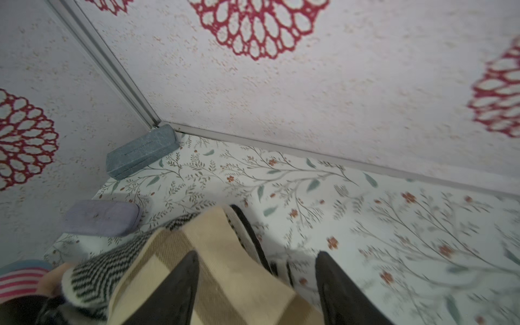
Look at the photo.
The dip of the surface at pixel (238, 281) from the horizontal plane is 16°.
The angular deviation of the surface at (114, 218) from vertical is 79°.
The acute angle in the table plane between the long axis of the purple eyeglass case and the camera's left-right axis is 4°.
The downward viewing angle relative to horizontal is 53°.
